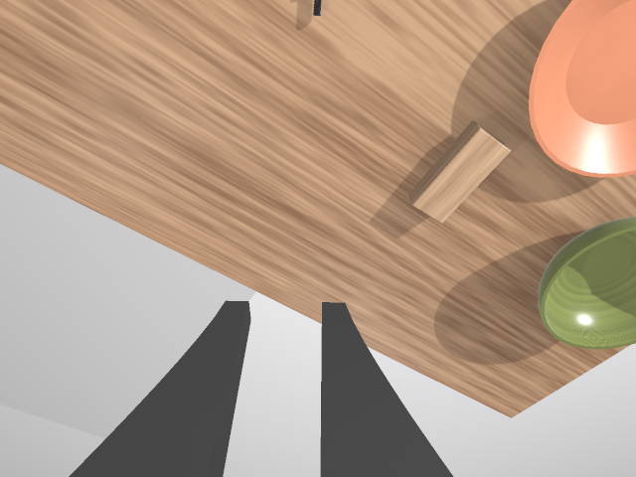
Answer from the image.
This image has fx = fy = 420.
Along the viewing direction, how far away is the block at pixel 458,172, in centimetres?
around 29.8 cm

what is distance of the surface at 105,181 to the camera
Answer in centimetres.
around 32.5 cm

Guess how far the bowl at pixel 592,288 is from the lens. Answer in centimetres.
around 37.6 cm

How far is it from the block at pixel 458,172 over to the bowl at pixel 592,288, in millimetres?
around 190 mm

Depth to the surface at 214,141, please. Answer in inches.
around 12.1 in

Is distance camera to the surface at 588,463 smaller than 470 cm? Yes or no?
yes

